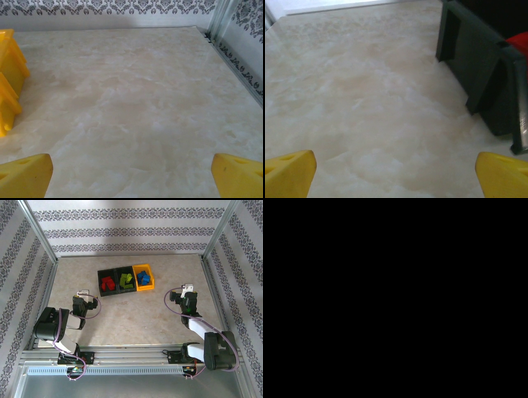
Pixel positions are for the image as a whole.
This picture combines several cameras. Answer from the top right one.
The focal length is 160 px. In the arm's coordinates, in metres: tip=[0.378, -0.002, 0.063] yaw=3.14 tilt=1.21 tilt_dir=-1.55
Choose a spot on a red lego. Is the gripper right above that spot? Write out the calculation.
Red lego: at (517, 41)
Spot straight below the gripper: (398, 185)
Error right in the picture: about 0.129 m
Error up in the picture: about 0.120 m
Picture right, in the arm's axes = (cos(yaw), sin(yaw)) = (cos(3.14), sin(3.14)) = (-1.000, 0.002)
Picture up, in the arm's axes = (-sin(yaw), cos(yaw)) = (-0.002, -1.000)
Move = error right * picture right + error up * picture up = 0.129 * (-1.000, 0.002) + 0.120 * (-0.002, -1.000) = (-0.129, -0.120) m
New position = tip + move = (0.378, -0.002) + (-0.129, -0.120) = (0.249, -0.122) m
Distance to move = sqrt((-0.129)^2 + (-0.120)^2) = 0.176 m
Lined up (within 0.02 m)? 0.176 >= 0.02, so no
